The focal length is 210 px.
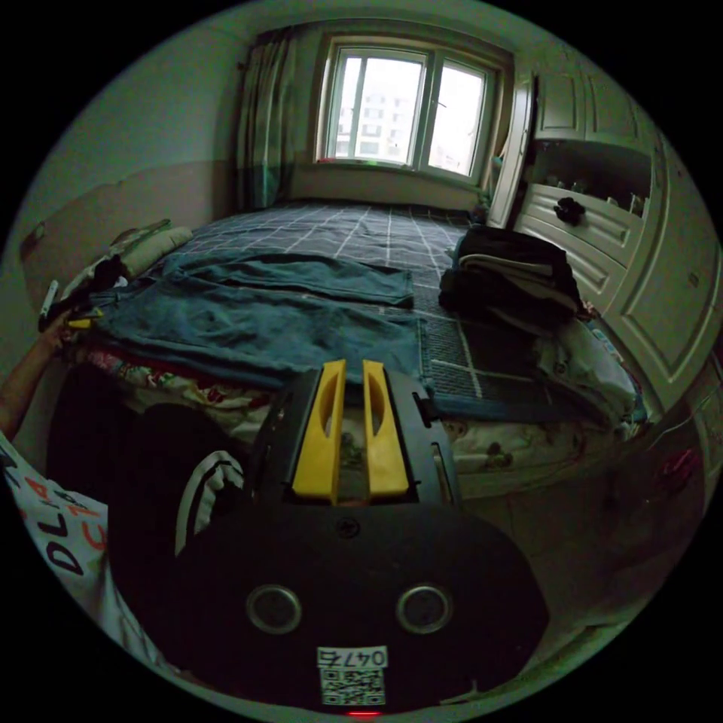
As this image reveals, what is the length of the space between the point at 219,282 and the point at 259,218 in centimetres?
120.3

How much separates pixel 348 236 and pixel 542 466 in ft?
3.86

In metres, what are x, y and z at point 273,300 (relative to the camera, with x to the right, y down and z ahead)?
(-0.228, -0.170, 0.492)

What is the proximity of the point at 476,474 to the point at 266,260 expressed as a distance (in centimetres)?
83.4

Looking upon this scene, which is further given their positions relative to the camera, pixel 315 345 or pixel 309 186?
pixel 309 186

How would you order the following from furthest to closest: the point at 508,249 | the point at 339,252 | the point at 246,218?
the point at 246,218 → the point at 339,252 → the point at 508,249

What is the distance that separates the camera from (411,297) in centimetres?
54.9

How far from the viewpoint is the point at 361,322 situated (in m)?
0.46

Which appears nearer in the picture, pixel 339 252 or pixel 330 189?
pixel 339 252

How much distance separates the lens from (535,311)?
16.45 inches

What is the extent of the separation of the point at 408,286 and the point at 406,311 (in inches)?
5.43

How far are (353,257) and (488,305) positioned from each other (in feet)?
1.72

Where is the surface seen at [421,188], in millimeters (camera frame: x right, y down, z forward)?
(578, -1800, 1648)

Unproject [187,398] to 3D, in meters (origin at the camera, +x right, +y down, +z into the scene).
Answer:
(-0.322, 0.055, 0.305)

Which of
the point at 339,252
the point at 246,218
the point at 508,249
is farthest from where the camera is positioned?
the point at 246,218

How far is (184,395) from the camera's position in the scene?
1.004ft

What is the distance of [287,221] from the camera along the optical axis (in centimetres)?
116.9

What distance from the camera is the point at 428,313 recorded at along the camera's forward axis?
0.54 metres

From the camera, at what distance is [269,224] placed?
110.8 centimetres

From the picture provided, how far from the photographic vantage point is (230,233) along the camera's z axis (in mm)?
991

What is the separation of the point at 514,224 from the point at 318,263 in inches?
63.99

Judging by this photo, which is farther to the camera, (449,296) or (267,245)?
(267,245)

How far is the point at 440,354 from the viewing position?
43.2cm
